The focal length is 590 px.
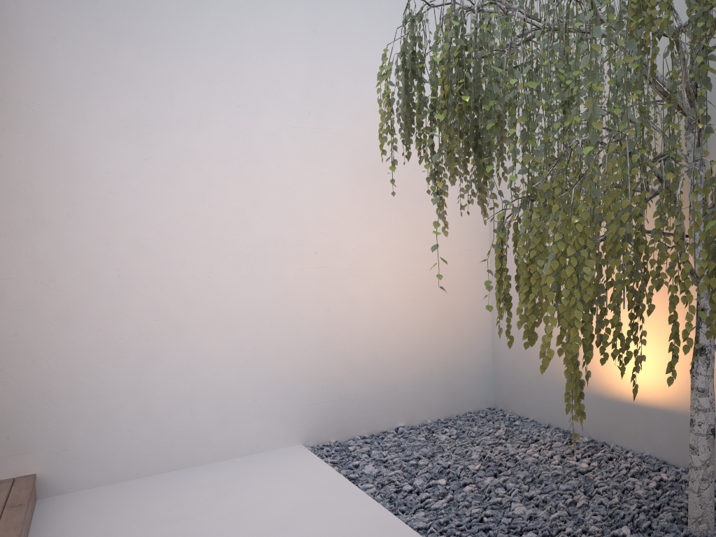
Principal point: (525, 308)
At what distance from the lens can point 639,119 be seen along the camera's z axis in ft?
4.86

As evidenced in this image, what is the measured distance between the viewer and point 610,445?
3.61 meters

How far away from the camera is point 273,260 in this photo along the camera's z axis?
361cm

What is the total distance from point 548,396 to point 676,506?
1526 mm

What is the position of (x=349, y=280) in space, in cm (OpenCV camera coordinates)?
(-116, -19, 390)

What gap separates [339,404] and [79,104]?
219 centimetres

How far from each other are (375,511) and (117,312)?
1832 millimetres

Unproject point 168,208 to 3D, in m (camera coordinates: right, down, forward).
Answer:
(-1.98, -0.55, 3.27)

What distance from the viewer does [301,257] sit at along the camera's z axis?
3710mm

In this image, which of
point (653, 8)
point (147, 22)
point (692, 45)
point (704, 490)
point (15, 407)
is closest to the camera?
point (692, 45)

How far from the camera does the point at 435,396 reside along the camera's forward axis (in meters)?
4.33

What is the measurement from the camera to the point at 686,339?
54.9 inches

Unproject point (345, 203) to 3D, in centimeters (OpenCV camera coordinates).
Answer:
(-118, -69, 386)

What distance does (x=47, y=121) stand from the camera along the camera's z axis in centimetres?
294

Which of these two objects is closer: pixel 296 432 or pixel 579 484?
pixel 579 484

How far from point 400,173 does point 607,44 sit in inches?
113

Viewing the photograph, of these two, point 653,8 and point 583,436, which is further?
point 583,436

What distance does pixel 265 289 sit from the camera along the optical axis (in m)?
3.59

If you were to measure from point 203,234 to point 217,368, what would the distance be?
785mm

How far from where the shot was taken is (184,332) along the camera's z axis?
3.35m

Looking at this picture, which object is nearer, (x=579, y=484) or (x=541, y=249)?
(x=541, y=249)

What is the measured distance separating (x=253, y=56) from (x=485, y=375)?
2.66 m

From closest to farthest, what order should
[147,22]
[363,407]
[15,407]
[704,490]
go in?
1. [704,490]
2. [15,407]
3. [147,22]
4. [363,407]
